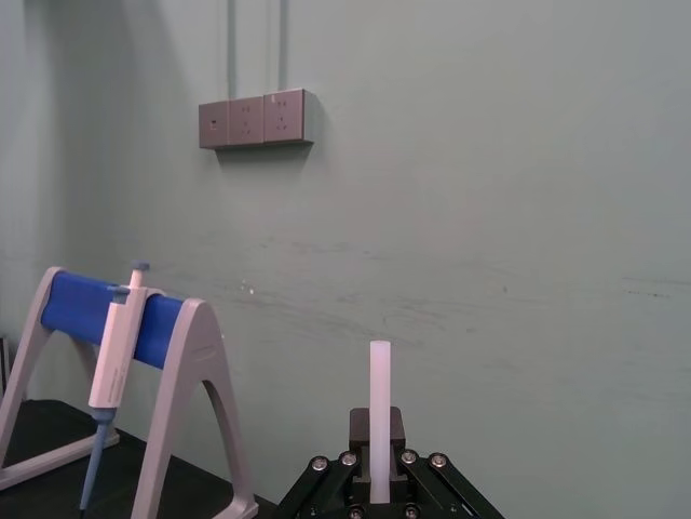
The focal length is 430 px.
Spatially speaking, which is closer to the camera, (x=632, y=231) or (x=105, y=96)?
(x=632, y=231)

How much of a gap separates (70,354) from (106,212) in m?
0.509

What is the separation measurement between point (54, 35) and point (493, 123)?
1224mm

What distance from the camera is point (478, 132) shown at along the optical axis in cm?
62.2

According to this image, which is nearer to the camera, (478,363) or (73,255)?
(478,363)

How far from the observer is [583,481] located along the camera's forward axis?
588 millimetres

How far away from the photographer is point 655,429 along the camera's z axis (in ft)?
1.772

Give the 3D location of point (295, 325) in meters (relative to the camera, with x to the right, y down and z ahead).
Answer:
(-0.105, 0.114, 0.819)

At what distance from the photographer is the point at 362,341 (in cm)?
74.8

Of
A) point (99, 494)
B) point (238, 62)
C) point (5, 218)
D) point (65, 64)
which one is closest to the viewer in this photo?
point (99, 494)

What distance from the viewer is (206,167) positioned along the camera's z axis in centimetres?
90.1

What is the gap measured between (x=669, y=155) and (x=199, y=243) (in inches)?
32.97

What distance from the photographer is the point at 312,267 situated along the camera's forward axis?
788mm

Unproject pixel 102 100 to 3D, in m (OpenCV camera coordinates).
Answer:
(-0.628, -0.422, 1.068)

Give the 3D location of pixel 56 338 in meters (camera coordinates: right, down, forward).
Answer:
(-0.930, 0.230, 1.336)

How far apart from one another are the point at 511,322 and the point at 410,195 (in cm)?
24.8

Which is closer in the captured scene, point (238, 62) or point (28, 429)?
point (28, 429)

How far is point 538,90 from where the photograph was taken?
0.578m

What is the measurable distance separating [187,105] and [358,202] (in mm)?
477

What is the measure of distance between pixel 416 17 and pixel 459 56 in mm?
99

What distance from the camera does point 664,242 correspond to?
521 mm

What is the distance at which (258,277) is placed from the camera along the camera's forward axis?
85.5 centimetres

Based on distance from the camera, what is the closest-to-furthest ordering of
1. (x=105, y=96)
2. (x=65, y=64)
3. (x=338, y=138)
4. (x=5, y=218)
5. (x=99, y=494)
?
(x=99, y=494), (x=338, y=138), (x=105, y=96), (x=65, y=64), (x=5, y=218)
